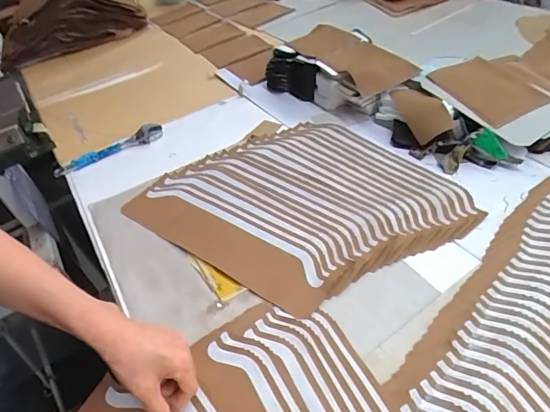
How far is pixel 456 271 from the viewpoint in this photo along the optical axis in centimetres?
55.2

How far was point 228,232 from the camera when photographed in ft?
2.160

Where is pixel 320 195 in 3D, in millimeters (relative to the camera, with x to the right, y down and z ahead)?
(78, -19, 696)

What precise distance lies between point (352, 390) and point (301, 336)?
85mm

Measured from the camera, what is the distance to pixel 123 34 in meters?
1.526

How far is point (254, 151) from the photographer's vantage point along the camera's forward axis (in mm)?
823

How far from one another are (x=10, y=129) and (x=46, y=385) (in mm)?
832

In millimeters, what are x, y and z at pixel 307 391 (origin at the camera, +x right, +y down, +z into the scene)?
(37, 209, 454)

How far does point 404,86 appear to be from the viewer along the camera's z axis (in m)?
0.848

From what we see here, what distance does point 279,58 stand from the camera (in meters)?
0.975

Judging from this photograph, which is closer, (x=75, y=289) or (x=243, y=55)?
(x=75, y=289)

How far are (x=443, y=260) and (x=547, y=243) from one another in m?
0.152

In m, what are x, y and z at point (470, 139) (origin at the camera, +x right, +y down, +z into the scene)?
(0.348, -0.118, 0.722)

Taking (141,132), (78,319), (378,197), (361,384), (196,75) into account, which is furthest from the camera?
(196,75)

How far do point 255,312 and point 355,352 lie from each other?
137mm

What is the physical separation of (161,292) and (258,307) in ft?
0.487

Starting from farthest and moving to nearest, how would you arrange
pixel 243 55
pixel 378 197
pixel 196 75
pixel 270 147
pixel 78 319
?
pixel 243 55, pixel 196 75, pixel 270 147, pixel 378 197, pixel 78 319

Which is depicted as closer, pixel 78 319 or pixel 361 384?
pixel 78 319

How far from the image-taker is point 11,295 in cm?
38.0

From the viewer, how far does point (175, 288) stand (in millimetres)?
578

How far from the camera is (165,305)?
56.8cm

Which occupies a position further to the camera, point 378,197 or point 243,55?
point 243,55

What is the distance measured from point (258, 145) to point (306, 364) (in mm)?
481
